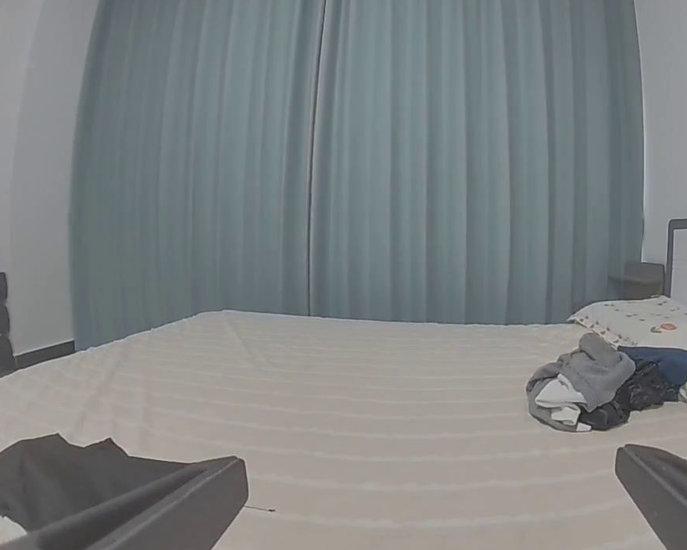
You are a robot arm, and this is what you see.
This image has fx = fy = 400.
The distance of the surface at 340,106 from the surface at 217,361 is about 4.7 feet.
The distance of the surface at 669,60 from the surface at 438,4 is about 3.9 feet.
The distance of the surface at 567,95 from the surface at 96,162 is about 8.9 feet.
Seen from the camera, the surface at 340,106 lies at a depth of 6.4 feet.
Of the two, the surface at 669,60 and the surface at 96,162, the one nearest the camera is the surface at 669,60.
